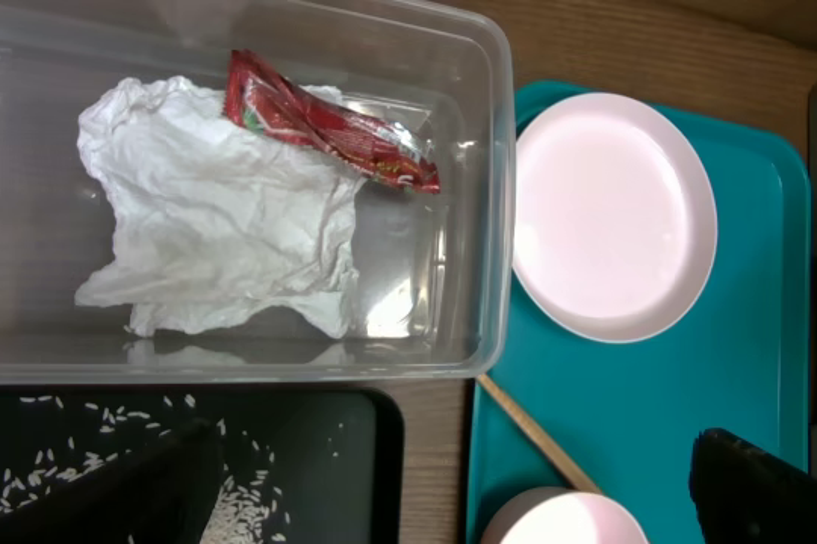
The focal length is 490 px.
Could you tell me how far to the left or right the white bowl at (559, 513) is from the fingers? Answer in centimetres. Answer in a sentence.
Answer: It's 6.7 cm right.
The gripper must shift which way to line up with the plate at (616, 233), left or right? Tell me briefly.
Answer: Right!
How far are the fingers' ends from the teal serving tray at (627, 399)? Answer in centimetres. Tell me briefly.
Answer: roughly 31.8 cm
From the tips of the fingers, how far forward along the approach axis is the white bowl at (559, 513)? Answer in centimetres. Tell me briefly.
Answer: 14.9 cm or so.
How far should I advance the hand so its fingertips are level with the plate at (616, 233)? Answer in centimetres. Tell me briefly.
Answer: Something like 28.7 cm.
